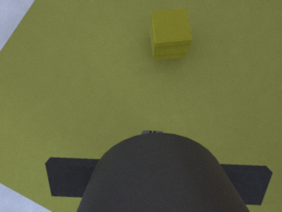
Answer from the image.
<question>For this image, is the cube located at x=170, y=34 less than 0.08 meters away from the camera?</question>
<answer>No</answer>
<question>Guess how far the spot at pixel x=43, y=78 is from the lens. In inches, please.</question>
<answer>8.3</answer>
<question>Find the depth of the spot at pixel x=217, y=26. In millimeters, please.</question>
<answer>219</answer>
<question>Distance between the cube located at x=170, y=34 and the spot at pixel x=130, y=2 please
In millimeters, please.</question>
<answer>99</answer>
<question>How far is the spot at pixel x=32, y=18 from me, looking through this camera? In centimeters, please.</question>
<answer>22.9</answer>
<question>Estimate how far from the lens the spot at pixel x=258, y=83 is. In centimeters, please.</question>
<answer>20.1</answer>
